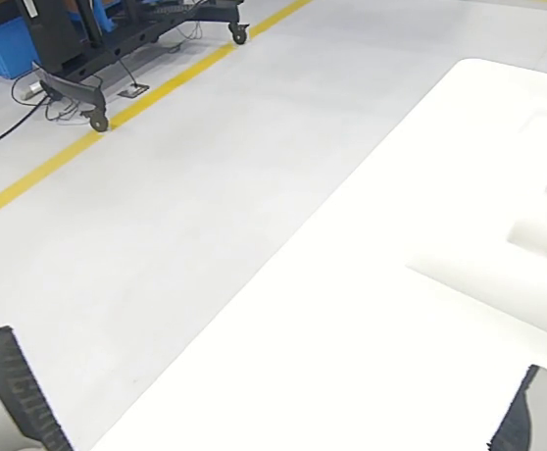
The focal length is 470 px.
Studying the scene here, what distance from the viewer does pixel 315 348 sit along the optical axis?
0.386 metres

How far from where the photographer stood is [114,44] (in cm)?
239.0

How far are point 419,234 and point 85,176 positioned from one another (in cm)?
163.1

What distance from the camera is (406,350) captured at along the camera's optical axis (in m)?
0.378

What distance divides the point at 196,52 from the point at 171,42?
0.769 feet

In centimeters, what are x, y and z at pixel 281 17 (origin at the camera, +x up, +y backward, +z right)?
(113.9, -293.6, 4.8)

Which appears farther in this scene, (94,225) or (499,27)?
(499,27)

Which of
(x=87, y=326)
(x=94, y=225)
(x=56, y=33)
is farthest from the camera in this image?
(x=56, y=33)

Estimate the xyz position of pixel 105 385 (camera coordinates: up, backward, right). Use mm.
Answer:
(-377, -1079, -408)

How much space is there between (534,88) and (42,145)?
6.247ft

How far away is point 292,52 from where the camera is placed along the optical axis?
8.295ft

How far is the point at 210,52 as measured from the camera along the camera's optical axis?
2638 millimetres

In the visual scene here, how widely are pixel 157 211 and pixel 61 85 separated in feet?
2.955

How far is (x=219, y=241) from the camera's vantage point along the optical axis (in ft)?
4.784

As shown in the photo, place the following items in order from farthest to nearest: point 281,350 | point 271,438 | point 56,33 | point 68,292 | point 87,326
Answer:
1. point 56,33
2. point 68,292
3. point 87,326
4. point 281,350
5. point 271,438

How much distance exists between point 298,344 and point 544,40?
253.8cm

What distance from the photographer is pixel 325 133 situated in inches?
74.51

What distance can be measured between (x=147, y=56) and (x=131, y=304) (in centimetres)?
179.7

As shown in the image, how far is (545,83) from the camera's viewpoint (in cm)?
71.5

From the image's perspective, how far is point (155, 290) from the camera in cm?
132.1

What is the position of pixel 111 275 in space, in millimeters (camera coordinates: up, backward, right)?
(-145, -1387, -476)

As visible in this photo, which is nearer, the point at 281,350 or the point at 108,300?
the point at 281,350

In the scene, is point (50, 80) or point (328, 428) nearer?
point (328, 428)
